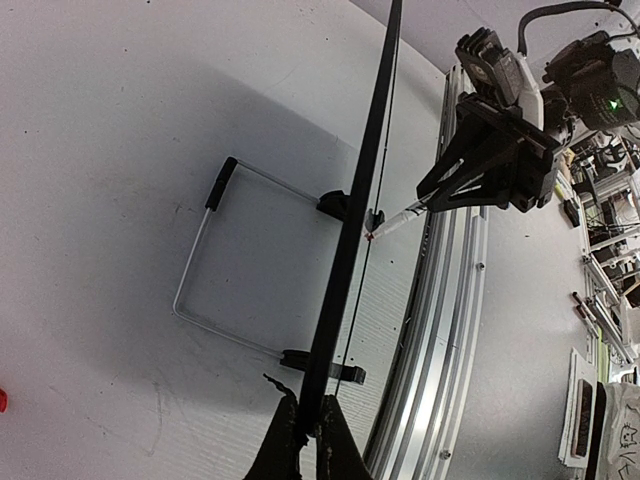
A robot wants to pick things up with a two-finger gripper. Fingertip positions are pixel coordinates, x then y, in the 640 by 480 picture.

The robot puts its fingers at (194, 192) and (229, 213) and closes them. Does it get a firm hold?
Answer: Yes

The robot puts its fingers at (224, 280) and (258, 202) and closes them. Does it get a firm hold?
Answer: No

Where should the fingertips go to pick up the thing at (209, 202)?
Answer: [[202, 222], [240, 154]]

